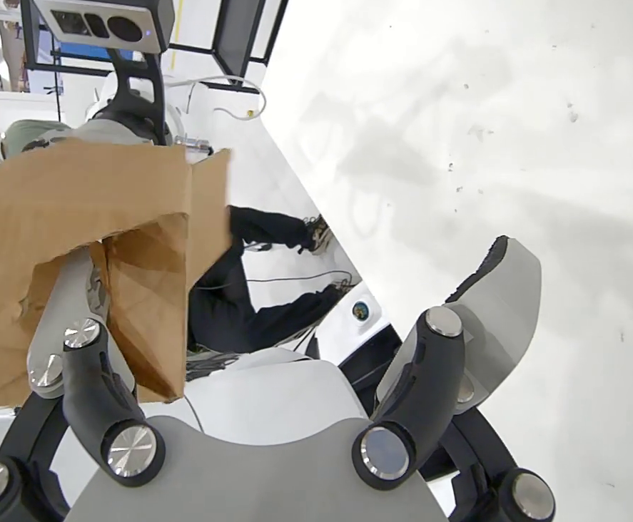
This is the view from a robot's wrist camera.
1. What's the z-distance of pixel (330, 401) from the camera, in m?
0.427 metres.
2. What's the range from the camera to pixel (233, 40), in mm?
Depth: 1217 millimetres.
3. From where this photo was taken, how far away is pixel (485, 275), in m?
Its depth is about 0.088 metres.
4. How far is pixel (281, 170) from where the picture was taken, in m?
I'd estimate 1.829 metres.
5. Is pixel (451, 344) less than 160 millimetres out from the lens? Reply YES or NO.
YES
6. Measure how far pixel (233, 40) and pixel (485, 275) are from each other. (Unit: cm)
Approximately 147.0 centimetres.
